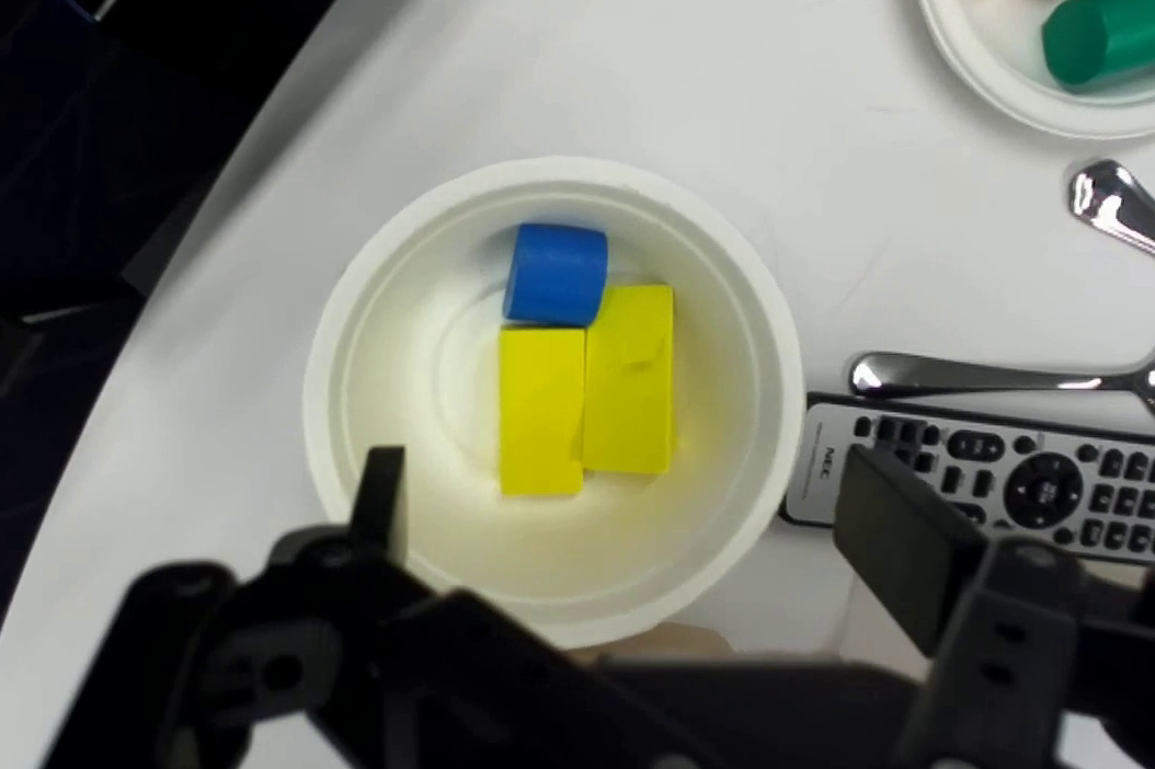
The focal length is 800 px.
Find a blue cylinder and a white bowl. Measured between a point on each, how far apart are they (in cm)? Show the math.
Blue cylinder: pixel (558, 273), depth ≈ 26.4 cm
White bowl: pixel (409, 360), depth ≈ 29.1 cm
Offset in the image plane ≈ 5.8 cm
Depth offset = 29.1 - 26.4 = 2.7 cm
Distance = sqrt(offset in the image plane^2 + depth offset^2) = sqrt(5.8^2 + 2.7^2) = 6.4 cm
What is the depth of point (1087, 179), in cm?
29.5
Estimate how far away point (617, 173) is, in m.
0.235
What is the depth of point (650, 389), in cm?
27.7
